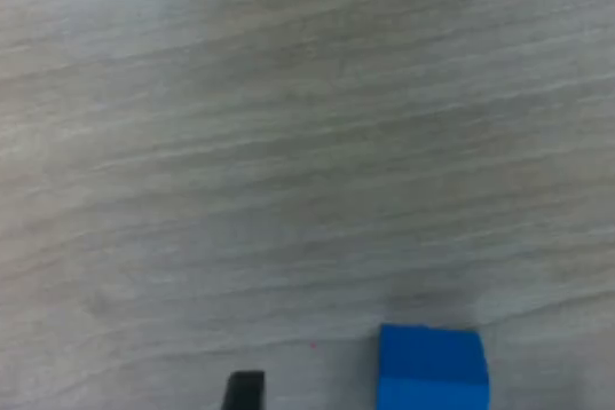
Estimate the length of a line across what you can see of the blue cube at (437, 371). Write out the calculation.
True span ≈ 2.5 cm
Opposite edges: (379, 371), (487, 371)
Span in pixels = 487 - 379 = 108 px
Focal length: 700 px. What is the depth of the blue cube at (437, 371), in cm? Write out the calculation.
Distance = focal length · true span / span in pixels = 700 · 2.5 / 108 = 16.2 cm
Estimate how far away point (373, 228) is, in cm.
17.9
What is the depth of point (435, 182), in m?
0.175
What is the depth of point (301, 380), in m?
0.190
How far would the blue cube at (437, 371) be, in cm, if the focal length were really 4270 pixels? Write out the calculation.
Distance = focal length · true span / span in pixels = 4270 · 2.5 / 108 = 98.8 cm
